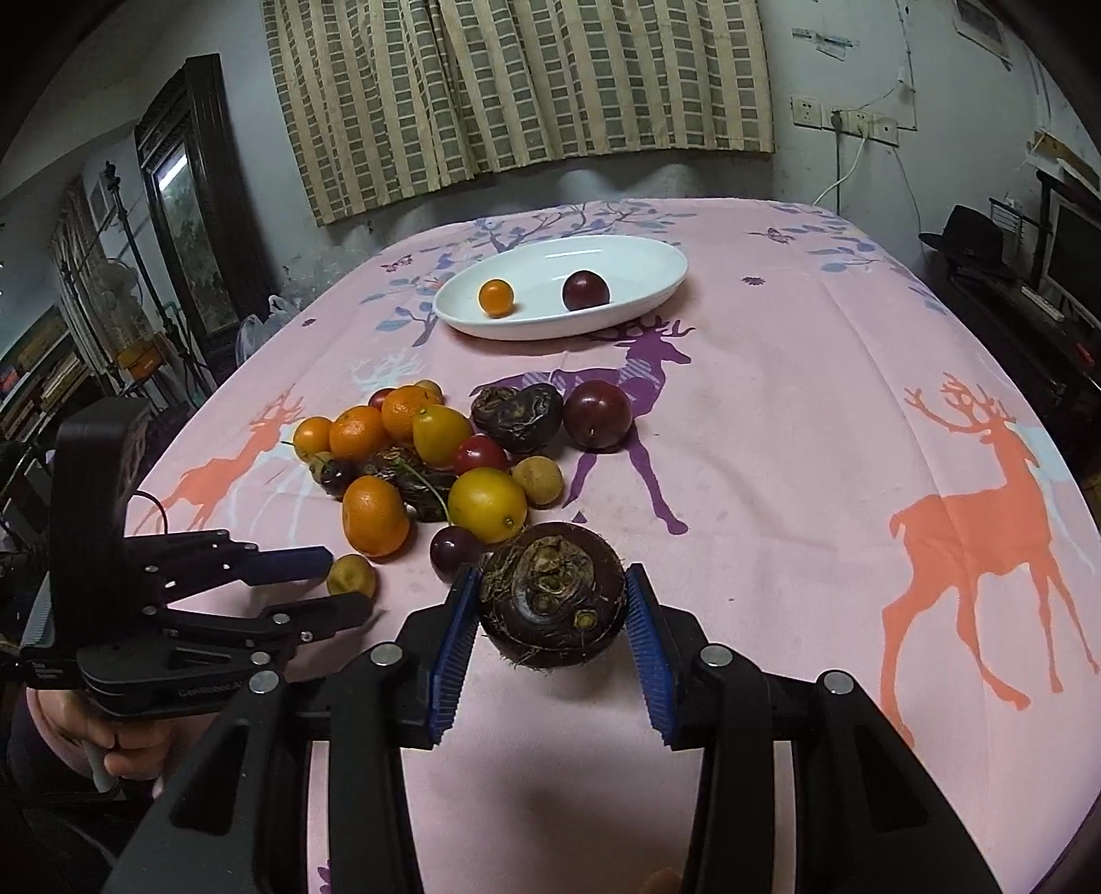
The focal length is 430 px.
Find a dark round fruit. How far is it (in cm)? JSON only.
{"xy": [598, 417], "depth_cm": 22.9}
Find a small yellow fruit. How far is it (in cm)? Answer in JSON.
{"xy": [537, 473], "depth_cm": 21.5}
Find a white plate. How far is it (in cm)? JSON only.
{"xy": [644, 271], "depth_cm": 41.1}
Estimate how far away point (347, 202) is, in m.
1.048
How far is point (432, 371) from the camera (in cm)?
35.1
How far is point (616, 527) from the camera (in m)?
0.206
